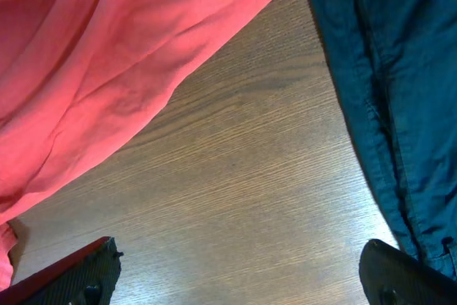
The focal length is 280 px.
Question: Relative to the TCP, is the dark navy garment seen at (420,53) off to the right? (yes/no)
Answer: yes

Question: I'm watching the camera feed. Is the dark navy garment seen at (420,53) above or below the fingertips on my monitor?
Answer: above

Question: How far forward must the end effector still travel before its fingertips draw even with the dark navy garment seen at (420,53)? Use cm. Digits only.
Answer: 16.9

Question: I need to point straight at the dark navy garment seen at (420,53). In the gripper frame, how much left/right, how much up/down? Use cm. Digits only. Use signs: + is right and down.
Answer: (14.9, -5.1)

